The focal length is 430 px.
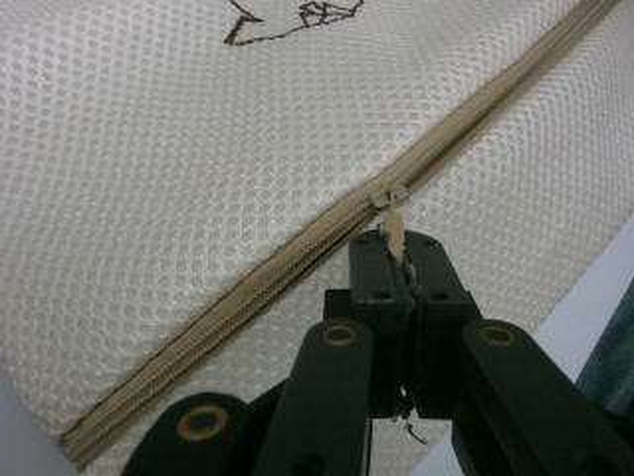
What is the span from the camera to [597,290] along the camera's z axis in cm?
17.8

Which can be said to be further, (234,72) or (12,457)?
(234,72)

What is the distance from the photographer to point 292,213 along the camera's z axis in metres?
0.12

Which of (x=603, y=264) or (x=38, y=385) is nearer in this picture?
(x=38, y=385)

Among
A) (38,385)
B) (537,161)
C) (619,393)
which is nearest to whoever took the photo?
(38,385)

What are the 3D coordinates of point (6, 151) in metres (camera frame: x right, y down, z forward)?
(-0.100, -0.028, 0.148)

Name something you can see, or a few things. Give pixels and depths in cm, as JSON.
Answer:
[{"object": "slider", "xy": [389, 195], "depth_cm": 11.6}]

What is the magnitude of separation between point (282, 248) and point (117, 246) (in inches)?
1.75

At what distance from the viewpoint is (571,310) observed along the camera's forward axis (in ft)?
0.56

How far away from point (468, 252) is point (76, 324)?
0.347 feet

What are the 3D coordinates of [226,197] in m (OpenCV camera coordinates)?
(-0.029, -0.013, 0.141)

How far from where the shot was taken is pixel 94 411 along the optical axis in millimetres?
100

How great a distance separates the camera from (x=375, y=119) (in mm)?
136

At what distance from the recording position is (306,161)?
137mm

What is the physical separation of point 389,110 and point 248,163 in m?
0.05

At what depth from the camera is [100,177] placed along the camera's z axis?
15.1cm

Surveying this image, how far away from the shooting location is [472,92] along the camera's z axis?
0.15m

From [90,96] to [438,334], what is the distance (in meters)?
0.15
